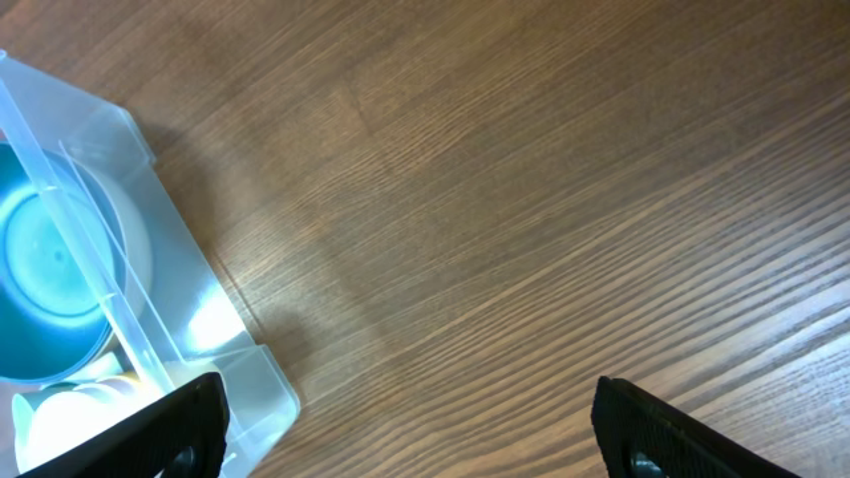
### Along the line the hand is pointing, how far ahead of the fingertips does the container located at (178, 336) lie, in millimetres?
Close to 165 mm.

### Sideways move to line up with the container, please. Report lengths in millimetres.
Estimate: 167 mm to the left.

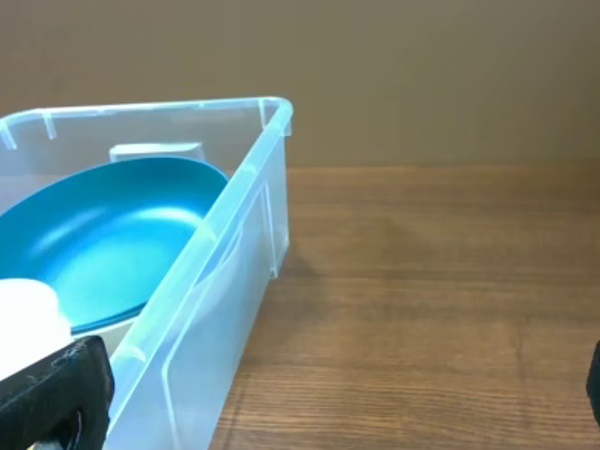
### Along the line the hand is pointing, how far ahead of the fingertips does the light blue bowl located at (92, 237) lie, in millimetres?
Close to 303 mm.

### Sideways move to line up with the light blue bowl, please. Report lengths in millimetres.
Estimate: 240 mm to the left.

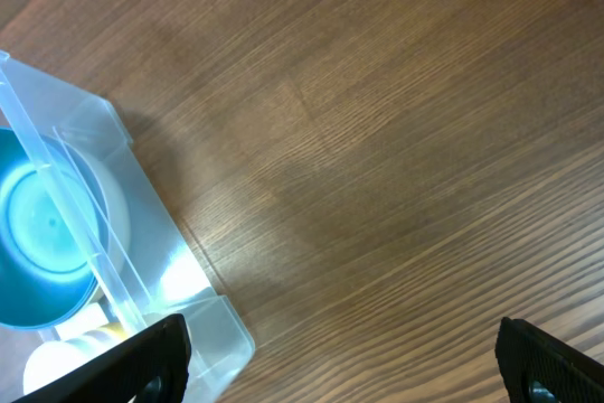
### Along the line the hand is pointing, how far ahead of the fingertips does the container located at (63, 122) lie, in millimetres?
Close to 246 mm.

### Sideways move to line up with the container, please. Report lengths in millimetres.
Estimate: 260 mm to the left.

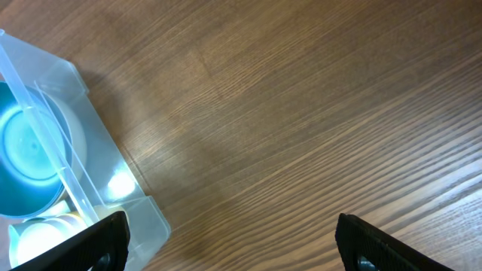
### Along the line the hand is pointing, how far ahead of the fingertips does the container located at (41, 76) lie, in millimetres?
Close to 251 mm.

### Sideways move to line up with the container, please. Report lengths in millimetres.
Estimate: 265 mm to the left.

